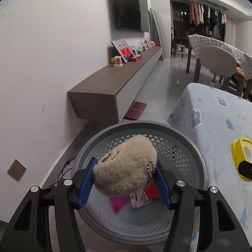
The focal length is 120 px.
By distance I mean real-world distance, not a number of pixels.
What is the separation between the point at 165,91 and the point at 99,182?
143.8cm

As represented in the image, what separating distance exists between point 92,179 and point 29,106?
54.9 cm

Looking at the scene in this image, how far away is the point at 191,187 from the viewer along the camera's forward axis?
66mm

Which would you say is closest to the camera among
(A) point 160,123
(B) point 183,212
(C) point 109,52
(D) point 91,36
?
(B) point 183,212

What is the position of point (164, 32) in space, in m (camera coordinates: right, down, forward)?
(1.031, -2.529, 2.337)

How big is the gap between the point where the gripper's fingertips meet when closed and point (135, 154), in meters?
0.040

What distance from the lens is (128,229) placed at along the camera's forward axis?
179 millimetres

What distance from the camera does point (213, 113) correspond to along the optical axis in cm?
33.1

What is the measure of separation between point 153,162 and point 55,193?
3.10 inches

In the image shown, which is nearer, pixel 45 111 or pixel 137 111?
pixel 45 111

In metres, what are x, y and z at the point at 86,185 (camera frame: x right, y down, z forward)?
(-0.030, 0.044, 0.077)

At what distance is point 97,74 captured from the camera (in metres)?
0.792

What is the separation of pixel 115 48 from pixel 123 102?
0.606 metres

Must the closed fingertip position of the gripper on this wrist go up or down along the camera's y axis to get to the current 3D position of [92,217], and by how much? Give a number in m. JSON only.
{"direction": "down", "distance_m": 0.108}

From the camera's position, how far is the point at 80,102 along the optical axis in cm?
65.4

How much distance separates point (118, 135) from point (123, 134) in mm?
12

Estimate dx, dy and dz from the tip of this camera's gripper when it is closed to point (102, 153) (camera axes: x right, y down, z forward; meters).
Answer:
(-0.057, 0.029, 0.158)

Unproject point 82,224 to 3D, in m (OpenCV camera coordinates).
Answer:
(-0.215, 0.481, 0.406)

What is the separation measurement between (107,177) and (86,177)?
1.6 centimetres

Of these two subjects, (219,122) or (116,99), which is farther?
(116,99)

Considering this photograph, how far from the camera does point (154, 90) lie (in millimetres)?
1364

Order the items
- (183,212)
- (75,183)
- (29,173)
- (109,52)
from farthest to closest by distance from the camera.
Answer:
(109,52)
(29,173)
(75,183)
(183,212)

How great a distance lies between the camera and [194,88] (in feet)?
1.512

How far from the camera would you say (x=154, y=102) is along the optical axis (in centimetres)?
117.3

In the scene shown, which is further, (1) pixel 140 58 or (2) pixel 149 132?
(1) pixel 140 58

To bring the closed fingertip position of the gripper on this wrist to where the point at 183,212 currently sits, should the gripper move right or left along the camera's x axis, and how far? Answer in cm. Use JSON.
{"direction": "right", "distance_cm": 3.3}

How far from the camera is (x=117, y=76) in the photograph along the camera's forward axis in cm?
73.2
